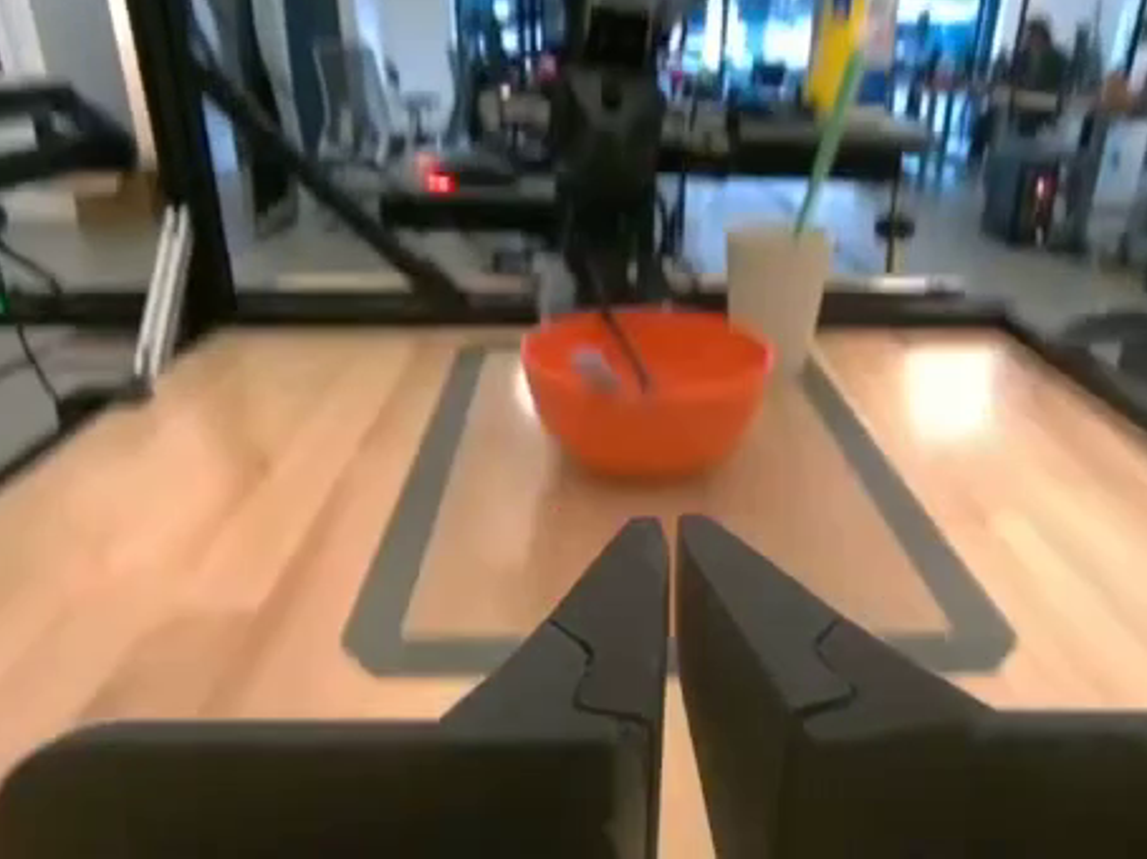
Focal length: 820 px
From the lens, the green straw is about 62 cm away.
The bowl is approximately 13 cm in width.
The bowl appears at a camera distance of 44 cm.
